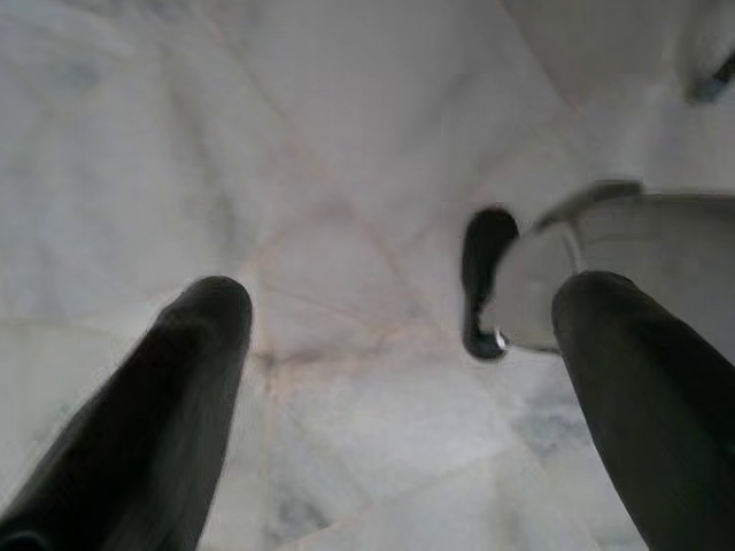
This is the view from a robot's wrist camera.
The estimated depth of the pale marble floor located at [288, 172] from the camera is 0.56 meters.
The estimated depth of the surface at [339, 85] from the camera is 0.54 meters.
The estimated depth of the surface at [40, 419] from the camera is 0.63 meters.
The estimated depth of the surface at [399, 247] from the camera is 0.57 meters.
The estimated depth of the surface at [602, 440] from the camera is 0.08 meters.
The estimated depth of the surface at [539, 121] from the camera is 0.53 meters.
